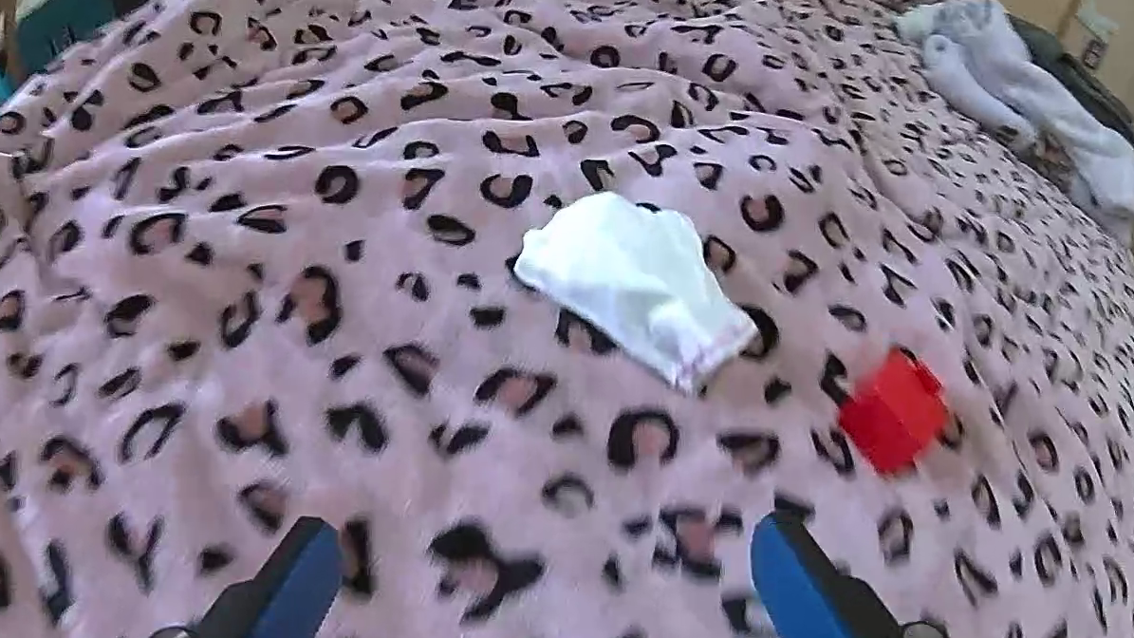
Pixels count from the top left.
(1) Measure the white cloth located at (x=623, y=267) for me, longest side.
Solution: 12.2 centimeters
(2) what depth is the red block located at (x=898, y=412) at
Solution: 27.3 centimeters
